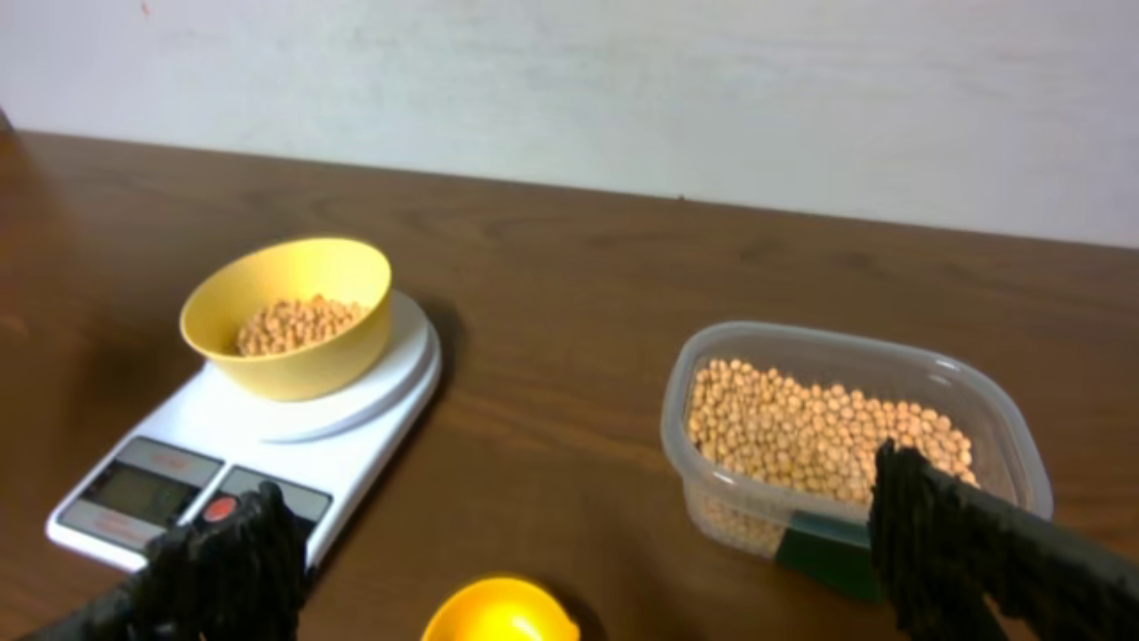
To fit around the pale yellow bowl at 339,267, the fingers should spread 4.6 in.
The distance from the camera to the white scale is 13.0 in.
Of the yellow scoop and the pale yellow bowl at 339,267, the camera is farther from the pale yellow bowl.
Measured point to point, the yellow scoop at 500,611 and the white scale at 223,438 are 7.7 in apart.
